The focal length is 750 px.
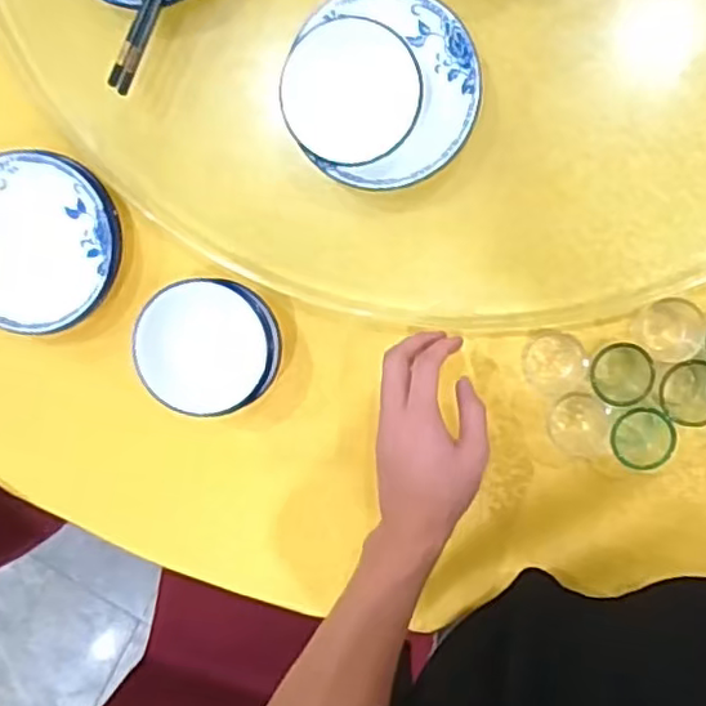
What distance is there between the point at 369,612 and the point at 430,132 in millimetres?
377

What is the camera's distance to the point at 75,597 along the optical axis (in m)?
1.686

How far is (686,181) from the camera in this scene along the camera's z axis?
0.609 metres

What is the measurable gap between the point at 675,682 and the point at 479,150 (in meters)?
0.443

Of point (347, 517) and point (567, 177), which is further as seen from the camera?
point (347, 517)

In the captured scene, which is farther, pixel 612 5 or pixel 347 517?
pixel 347 517

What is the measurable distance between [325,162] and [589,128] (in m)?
0.225

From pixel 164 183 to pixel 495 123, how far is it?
0.313 m

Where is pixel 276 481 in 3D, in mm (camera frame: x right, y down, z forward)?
(-74, 126, 746)

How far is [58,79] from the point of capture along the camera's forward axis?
71.3 centimetres

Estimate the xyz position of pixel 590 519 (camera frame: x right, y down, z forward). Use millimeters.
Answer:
(215, 151, 659)

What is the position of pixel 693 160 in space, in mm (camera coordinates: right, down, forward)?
(287, -162, 606)

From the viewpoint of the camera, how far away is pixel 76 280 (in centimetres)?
71.3

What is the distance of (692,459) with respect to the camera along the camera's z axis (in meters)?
0.637

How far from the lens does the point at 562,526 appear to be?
66.6 cm

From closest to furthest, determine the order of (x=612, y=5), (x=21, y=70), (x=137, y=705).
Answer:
(x=612, y=5) < (x=21, y=70) < (x=137, y=705)

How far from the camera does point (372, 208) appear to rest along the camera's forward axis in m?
0.661

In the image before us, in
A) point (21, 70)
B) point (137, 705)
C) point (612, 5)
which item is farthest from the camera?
point (137, 705)

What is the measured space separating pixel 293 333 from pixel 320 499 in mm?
167

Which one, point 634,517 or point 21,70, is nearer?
point 634,517

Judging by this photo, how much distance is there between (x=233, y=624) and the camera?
109.9cm

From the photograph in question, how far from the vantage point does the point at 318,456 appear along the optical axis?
2.390ft

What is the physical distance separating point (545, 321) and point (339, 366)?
19.3 cm
